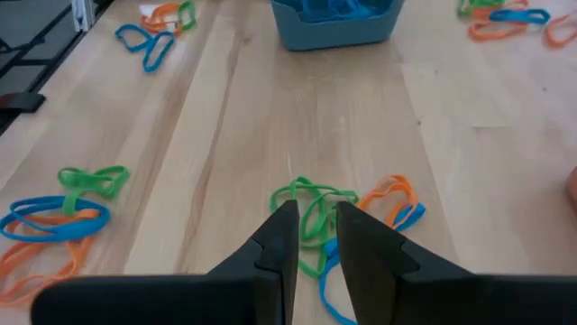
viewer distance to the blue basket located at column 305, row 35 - 32.7 centimetres.
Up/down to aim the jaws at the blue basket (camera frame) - Up.
